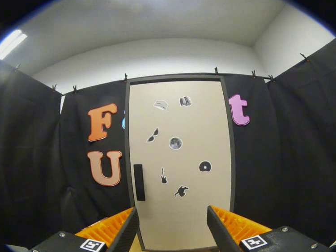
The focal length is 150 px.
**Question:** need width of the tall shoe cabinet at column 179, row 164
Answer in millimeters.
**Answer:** 367 millimeters.

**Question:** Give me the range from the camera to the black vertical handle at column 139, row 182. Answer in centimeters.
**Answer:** 47.7 centimeters.

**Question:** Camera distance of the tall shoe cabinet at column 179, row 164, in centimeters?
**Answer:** 49.3 centimeters.

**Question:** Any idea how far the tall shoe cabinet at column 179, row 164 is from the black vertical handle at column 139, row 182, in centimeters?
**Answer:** 15.3 centimeters.

